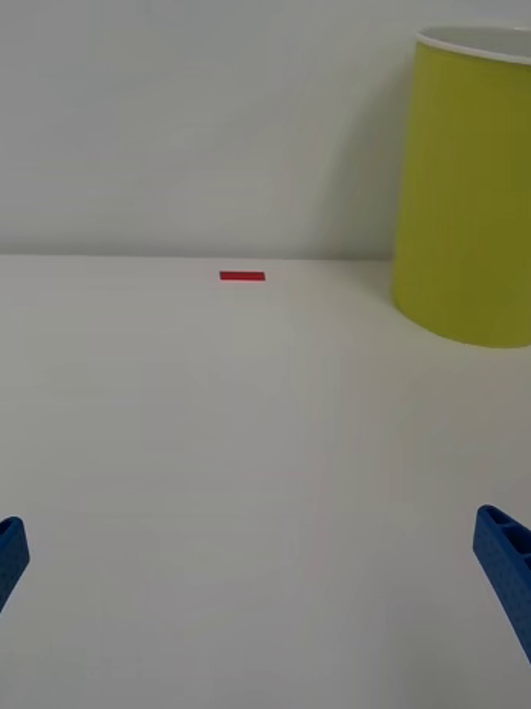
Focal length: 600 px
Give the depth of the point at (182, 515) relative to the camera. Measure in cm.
About 35.4 cm.
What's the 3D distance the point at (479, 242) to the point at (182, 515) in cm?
About 31.2 cm.
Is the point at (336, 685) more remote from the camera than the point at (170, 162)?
No.
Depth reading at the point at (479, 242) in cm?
About 47.8 cm.
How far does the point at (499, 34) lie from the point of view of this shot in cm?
About 54.2 cm.
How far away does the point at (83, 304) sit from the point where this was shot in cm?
About 54.9 cm.
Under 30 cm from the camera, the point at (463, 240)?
No.
